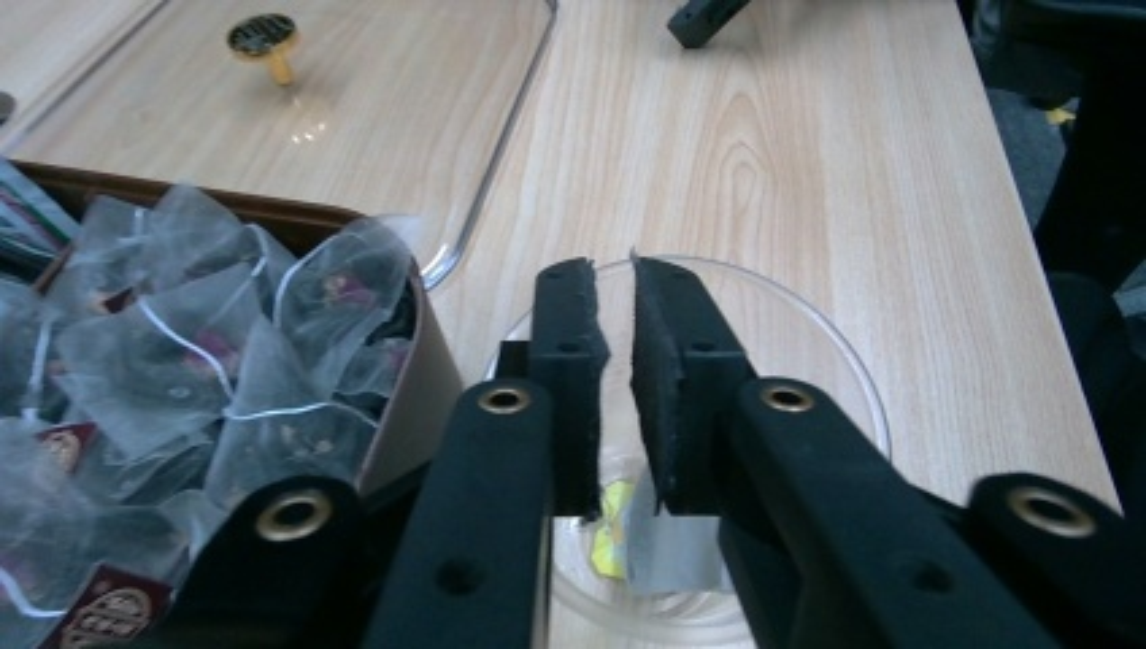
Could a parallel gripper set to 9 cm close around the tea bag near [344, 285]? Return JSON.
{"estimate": true}

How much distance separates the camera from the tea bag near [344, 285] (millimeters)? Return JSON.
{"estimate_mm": 161}

